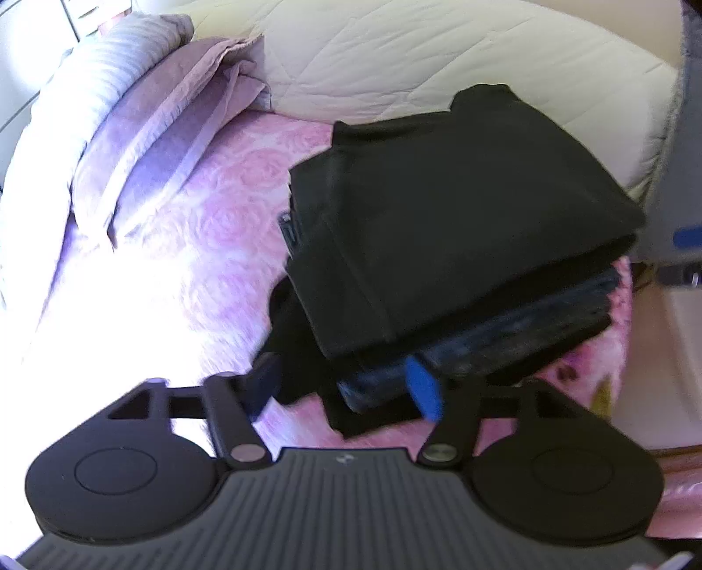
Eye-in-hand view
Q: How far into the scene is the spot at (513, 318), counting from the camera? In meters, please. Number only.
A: 0.245
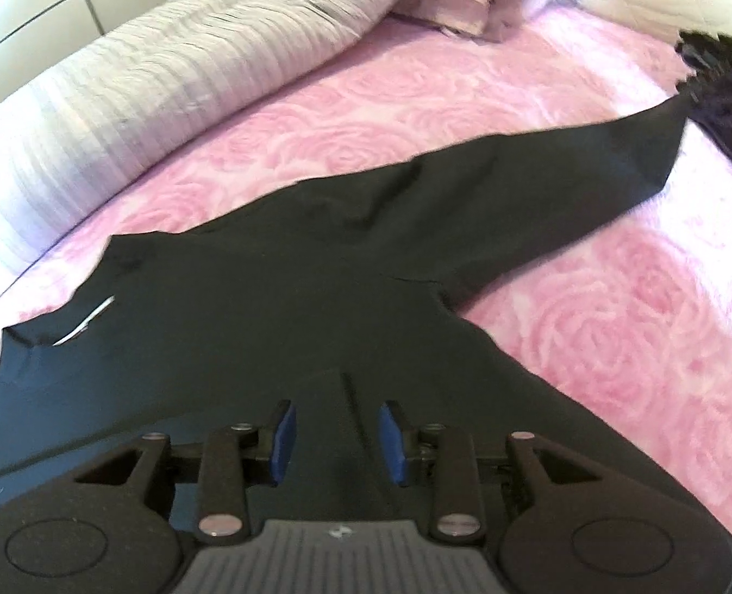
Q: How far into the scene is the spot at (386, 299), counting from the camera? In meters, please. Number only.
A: 0.225
